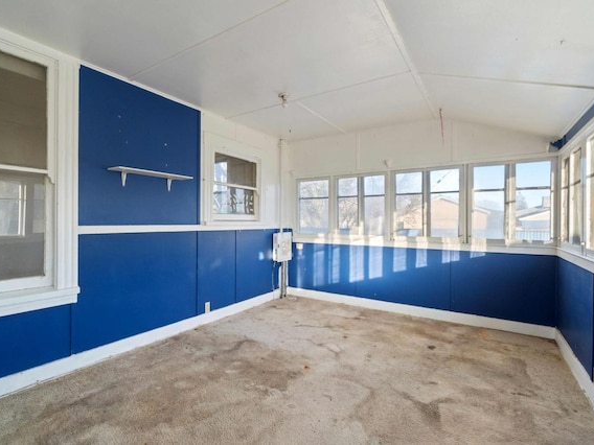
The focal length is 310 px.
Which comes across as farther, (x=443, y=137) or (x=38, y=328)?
(x=443, y=137)

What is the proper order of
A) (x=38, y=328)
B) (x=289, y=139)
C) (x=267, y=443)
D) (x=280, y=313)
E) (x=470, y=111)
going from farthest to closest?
(x=289, y=139) > (x=280, y=313) > (x=470, y=111) > (x=38, y=328) > (x=267, y=443)

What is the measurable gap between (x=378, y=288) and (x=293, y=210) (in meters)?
1.95

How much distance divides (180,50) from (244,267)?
291 centimetres

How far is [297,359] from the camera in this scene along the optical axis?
2.89 meters

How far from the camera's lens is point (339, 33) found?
2220 millimetres

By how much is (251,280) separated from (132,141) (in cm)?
253

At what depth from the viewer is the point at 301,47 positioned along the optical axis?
2397 mm

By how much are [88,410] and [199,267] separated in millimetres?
1888

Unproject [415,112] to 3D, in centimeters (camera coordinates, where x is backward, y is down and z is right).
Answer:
(-388, -138, 148)

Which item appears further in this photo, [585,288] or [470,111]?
[470,111]

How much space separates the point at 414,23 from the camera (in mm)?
2061

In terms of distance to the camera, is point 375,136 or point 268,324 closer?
point 268,324

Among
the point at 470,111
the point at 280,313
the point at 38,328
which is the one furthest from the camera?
the point at 280,313

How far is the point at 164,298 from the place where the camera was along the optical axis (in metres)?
3.38

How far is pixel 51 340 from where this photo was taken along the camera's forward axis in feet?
8.05

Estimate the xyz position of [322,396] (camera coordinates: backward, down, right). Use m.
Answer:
(-2.30, 1.31, 0.19)

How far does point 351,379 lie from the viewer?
2557 millimetres

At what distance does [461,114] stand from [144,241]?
12.9 ft

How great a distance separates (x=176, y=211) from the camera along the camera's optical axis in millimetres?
3510

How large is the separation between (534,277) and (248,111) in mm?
3955

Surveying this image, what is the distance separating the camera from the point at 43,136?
2.48m

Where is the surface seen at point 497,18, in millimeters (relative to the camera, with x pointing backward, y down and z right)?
(-1819, -1188, 1160)
